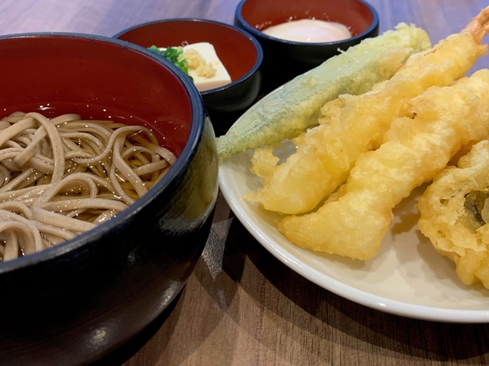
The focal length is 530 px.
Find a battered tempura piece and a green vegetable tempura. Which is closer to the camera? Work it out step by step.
Battered tempura piece: pixel (418, 158), depth ≈ 23.0 cm
Green vegetable tempura: pixel (322, 90), depth ≈ 26.9 cm
Depths: 23.0 < 26.9
Answer: battered tempura piece
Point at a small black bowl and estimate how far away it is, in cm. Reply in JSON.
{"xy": [226, 50], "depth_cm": 34.4}
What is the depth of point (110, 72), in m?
0.221
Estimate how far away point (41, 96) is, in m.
0.232
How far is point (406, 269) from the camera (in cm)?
22.2
